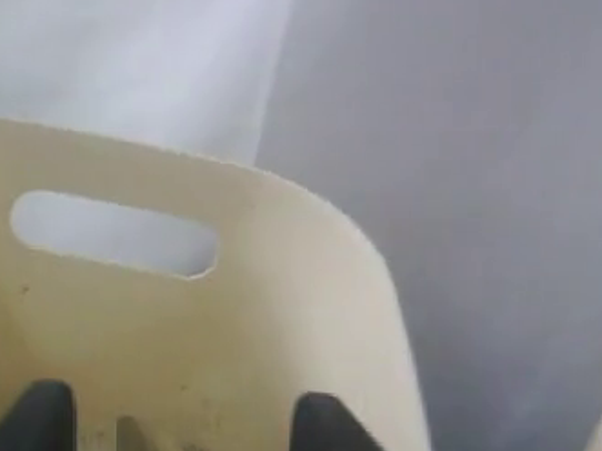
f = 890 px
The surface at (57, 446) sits 9.6 cm from the camera.
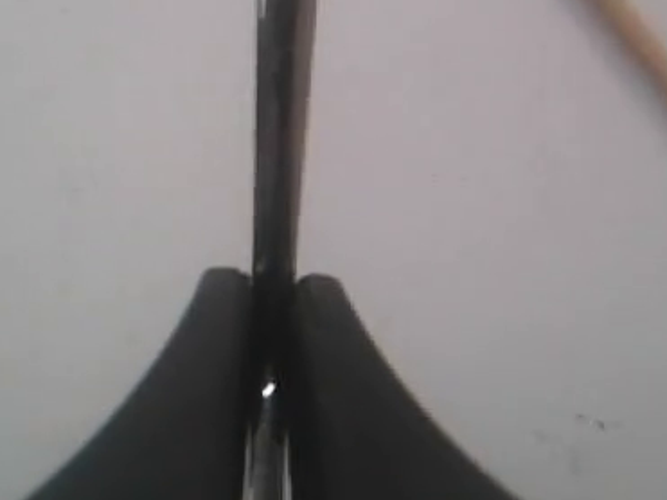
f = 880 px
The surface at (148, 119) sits 26.6 cm from the camera.
